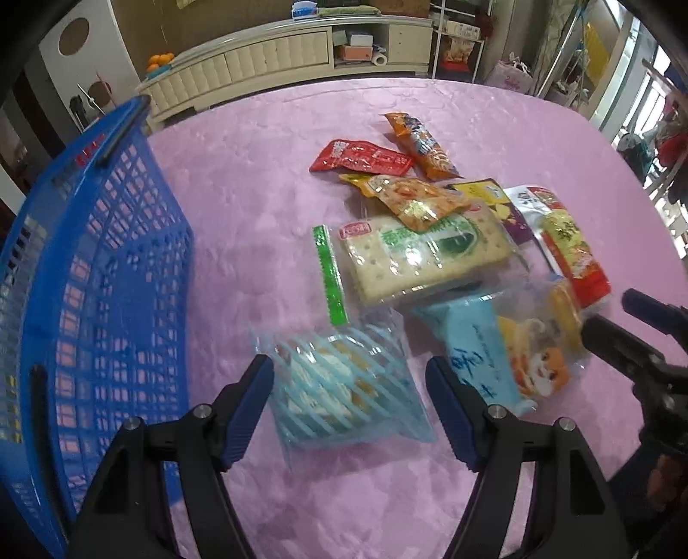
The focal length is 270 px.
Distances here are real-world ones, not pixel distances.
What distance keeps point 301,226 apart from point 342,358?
11.8cm

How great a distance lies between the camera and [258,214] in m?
0.206

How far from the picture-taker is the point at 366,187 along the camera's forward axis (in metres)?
0.191

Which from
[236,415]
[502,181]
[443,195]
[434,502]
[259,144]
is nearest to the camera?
[236,415]

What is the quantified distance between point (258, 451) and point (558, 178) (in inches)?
16.03

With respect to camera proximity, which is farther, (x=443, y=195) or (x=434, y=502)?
(x=443, y=195)

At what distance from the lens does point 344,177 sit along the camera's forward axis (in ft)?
0.692

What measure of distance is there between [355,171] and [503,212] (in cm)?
13.5

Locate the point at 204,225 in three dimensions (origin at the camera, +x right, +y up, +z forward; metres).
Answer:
(-0.128, 0.056, 0.205)

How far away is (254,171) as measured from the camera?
0.230 meters

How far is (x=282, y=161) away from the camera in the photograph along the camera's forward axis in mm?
233

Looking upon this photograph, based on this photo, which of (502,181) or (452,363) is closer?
(452,363)

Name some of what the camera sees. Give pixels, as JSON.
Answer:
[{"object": "blue plastic lattice basket", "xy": [107, 258]}, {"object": "clear blue-striped wafer packet", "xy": [344, 387]}]

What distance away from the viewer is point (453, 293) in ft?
0.478

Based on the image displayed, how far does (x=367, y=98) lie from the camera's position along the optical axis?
0.286 meters

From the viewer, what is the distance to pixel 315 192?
0.213m

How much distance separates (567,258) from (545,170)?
0.147 meters

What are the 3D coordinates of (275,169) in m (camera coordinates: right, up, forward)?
(-0.069, 0.114, 0.229)
